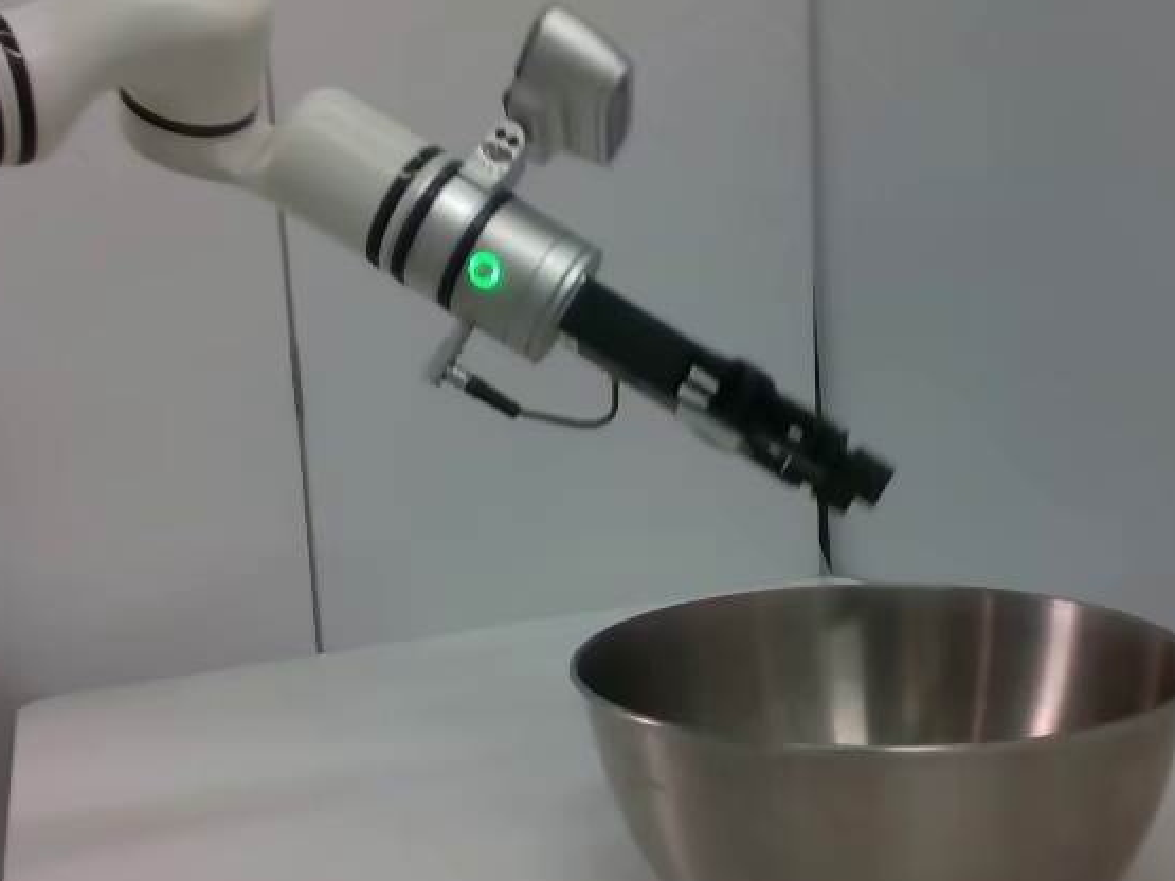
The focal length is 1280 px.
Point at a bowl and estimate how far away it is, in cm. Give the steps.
Pixel: (866, 774)
Endpoints: (606, 771), (1165, 781)
Size in pixels = sqrt((1165 - 606)^2 + (781 - 771)^2) = 559 px
Actual size: about 17.8 cm
Distance from the camera = focal length * actual size / size in pixels = 1280 * 17.8 / 559 = 40.8 cm
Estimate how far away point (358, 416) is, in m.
0.877
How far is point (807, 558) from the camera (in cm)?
104.4
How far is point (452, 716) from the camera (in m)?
0.719
